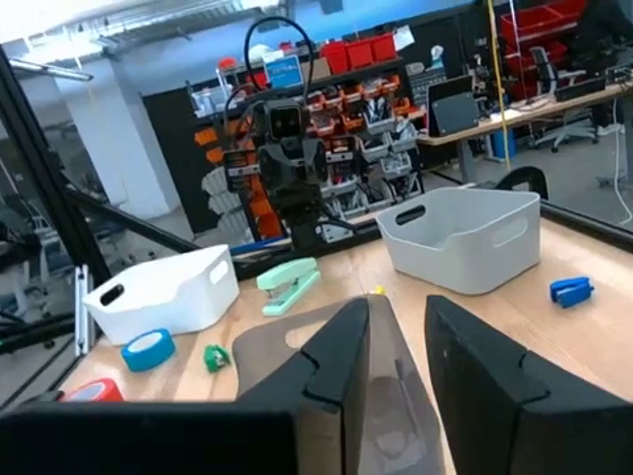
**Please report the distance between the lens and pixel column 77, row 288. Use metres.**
It's roughly 0.718 m from the lens.

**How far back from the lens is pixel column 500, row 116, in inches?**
Pixel column 500, row 116 sits about 91.6 in away.

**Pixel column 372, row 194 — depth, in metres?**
Somewhere near 2.429 m.

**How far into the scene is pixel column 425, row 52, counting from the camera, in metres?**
I'd estimate 3.301 m.

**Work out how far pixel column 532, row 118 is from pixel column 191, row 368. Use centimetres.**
229.1 cm

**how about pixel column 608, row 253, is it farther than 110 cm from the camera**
no

